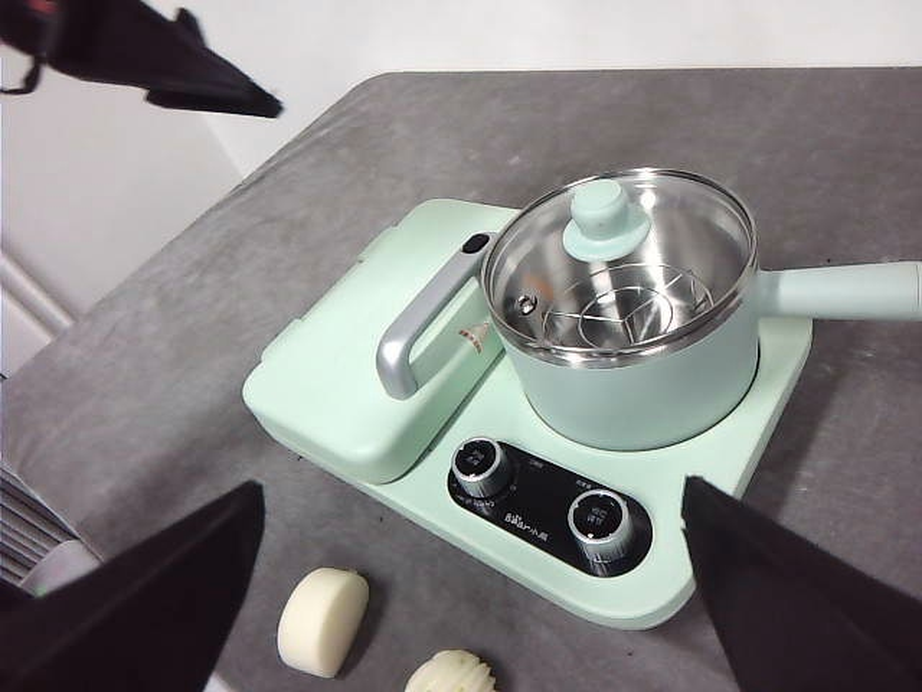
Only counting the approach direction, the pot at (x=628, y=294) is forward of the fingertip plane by 26.2 cm.
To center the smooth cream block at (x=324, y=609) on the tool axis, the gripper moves 9.1 cm left and 22.5 cm down.
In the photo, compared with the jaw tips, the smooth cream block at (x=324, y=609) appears lower.
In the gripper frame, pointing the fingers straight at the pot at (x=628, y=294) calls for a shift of 9.2 cm right and 3.9 cm down.
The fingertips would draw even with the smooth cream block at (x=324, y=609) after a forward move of 21.1 cm.
